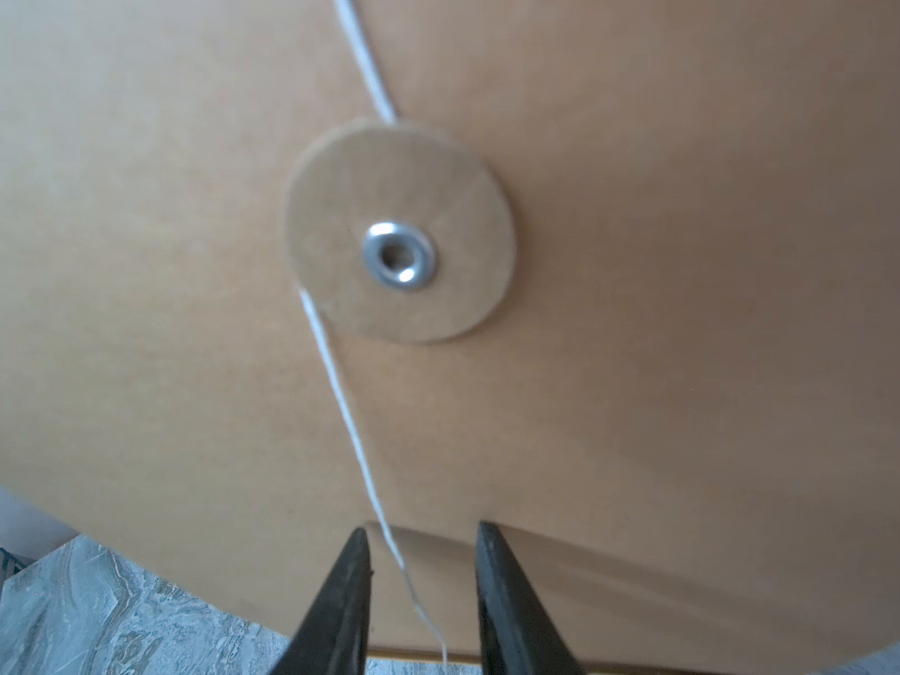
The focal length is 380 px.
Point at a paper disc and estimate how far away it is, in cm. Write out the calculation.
Position in the image: (401, 233)
Opposite edges: (283, 223), (514, 242)
Span in the image = √((514 - 283)² + (242 - 223)²) = 232 px
Physical span ≈ 3.3 cm
Depth = focal length × physical span / span in the image = 380 × 3.3 / 232 = 5.4 cm
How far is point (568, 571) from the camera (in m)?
0.104
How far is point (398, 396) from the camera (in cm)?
7.4
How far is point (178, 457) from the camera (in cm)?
9.7
